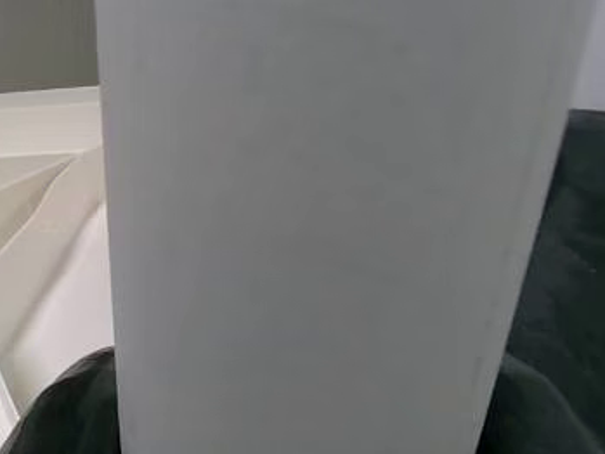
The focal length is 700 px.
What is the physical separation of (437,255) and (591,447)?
0.078ft

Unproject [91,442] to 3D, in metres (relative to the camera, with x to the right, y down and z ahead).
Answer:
(-0.020, 0.020, 0.062)

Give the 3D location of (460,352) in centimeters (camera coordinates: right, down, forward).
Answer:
(1.2, 1.0, 5.7)

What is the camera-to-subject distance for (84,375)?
0.071 metres

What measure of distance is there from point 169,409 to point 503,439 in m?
0.030

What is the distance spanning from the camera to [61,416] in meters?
0.064

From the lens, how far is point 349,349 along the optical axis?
0.177ft

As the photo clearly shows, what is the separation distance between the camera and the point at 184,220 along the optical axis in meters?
0.054

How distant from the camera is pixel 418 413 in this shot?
0.186 ft

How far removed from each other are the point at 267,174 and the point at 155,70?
0.039 ft

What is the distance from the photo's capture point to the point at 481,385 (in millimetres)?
60

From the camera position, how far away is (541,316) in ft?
0.912

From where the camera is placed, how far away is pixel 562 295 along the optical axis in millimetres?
293

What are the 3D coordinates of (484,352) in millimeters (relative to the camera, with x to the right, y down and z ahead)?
(15, 10, 59)

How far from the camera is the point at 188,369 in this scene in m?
0.056

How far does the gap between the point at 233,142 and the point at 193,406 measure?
22 millimetres

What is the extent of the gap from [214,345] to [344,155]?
18 mm
